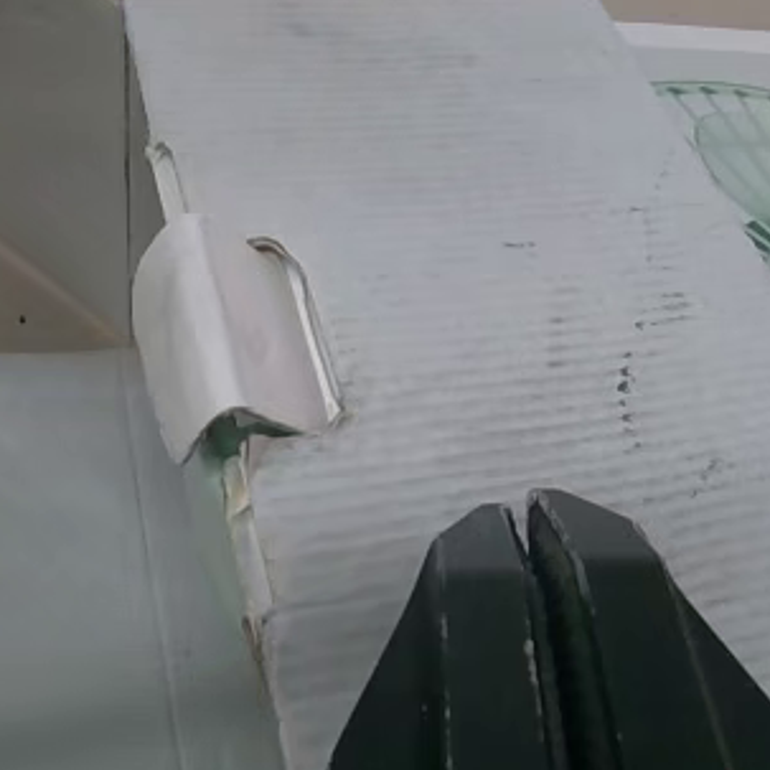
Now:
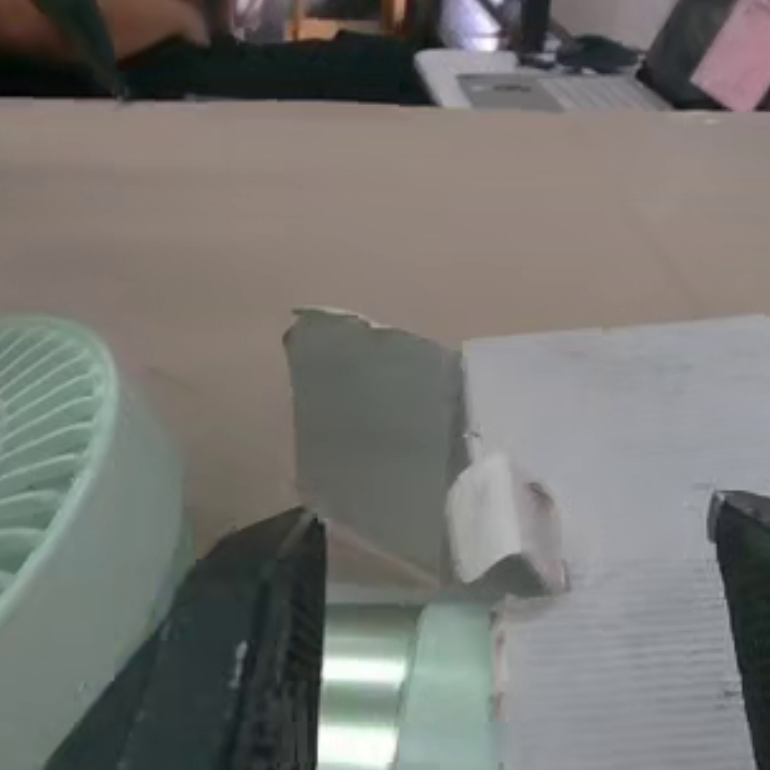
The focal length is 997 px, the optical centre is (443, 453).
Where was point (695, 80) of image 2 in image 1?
out of view
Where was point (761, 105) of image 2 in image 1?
out of view
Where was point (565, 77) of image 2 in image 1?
out of view
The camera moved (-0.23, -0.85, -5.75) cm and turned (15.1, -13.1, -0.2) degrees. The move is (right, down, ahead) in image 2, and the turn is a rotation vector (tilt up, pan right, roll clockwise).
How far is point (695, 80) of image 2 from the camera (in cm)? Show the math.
In image 1: out of view, so can't triangulate
Depth by eye ≈ 94.2 cm
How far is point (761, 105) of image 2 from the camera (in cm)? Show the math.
In image 1: out of view, so can't triangulate
Depth by eye ≈ 85.9 cm
